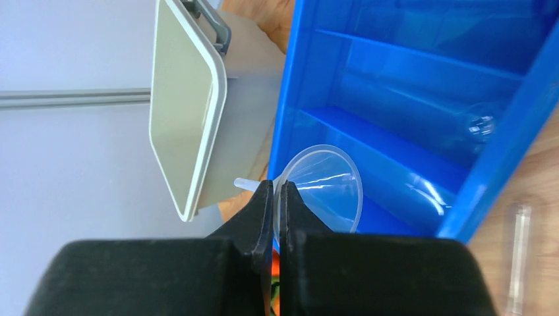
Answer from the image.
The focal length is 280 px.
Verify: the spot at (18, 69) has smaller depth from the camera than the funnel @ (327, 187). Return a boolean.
False
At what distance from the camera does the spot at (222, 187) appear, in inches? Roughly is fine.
Depth: 17in.
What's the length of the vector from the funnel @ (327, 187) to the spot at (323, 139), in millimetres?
Around 198mm.
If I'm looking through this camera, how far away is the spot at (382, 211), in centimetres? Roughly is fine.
Roughly 30cm.
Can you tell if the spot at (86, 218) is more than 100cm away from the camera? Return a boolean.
False
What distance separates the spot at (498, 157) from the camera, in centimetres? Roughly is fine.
15cm from the camera.
